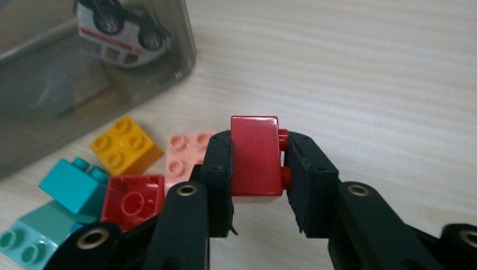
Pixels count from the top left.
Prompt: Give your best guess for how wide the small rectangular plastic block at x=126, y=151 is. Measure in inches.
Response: 1.2 inches

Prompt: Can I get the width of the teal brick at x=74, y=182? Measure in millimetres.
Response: 34 millimetres

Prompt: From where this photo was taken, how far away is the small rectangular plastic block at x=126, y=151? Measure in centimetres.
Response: 15.2 centimetres

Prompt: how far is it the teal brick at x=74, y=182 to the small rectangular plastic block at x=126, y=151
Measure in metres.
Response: 0.032 metres

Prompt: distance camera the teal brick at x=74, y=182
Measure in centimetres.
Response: 13.4 centimetres

